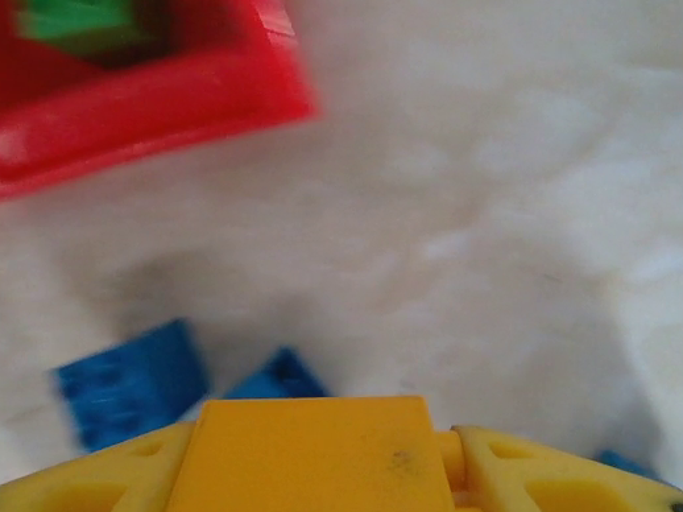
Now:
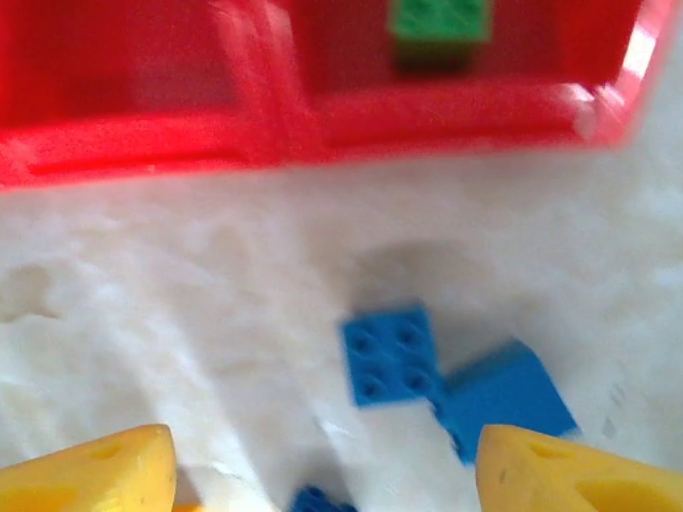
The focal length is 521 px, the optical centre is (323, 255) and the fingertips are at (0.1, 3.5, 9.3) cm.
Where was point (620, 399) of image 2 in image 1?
[410, 391]
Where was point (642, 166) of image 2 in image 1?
[386, 126]
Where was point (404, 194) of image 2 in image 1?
[145, 204]
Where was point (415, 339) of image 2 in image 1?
[124, 375]
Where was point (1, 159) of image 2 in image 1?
out of view
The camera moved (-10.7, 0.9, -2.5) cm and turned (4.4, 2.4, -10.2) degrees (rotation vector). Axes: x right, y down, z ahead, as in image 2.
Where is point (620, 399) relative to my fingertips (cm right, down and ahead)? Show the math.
In image 1: (410, 391)
Lens distortion: small
With the camera's turn undone = (410, 391) rotated by (-4.4, -2.4, 10.2) degrees = (360, 445)
Shift in x = 360 - 620 = -260 px
Pixels from centre = 360 - 323 = 37 px
Depth = (focal length * move right - pixels from centre * move ahead) / shift = (521 * (-10.7) - 37 * (-2.5)) / (-260) = (-5574.7 - (-92.5)) / (-260) = -5482.2 / (-260) = 21.1 cm
Right of the camera ~ 12.2 cm
Down from the camera ~ 5.9 cm
Offset = (right, down, depth) - fingertips = (12.2, 5.9, 21.1) - (0.1, 3.5, 9.3) = (12.1, 2.4, 11.8) cm
If I closed now, would that point be between the fingertips? no
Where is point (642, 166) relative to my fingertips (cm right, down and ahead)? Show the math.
In image 1: (386, 126)
Lens distortion: small
With the camera's turn undone = (386, 126) rotated by (-4.4, -2.4, 10.2) degrees = (381, 179)
Shift in x = 381 - 642 = -261 px
Pixels from centre = 381 - 323 = 58 px
Depth = (focal length * move right - pixels from centre * move ahead) / shift = (521 * (-10.7) - 58 * (-2.5)) / (-261) = (-5574.7 - (-145)) / (-261) = -5429.7 / (-261) = 20.8 cm
Right of the camera ~ 12.9 cm
Down from the camera ~ -3.6 cm
Offset = (right, down, depth) - fingertips = (12.9, -3.6, 20.8) - (0.1, 3.5, 9.3) = (12.8, -7.1, 11.5) cm
If I closed now, would that point be between the fingertips? no
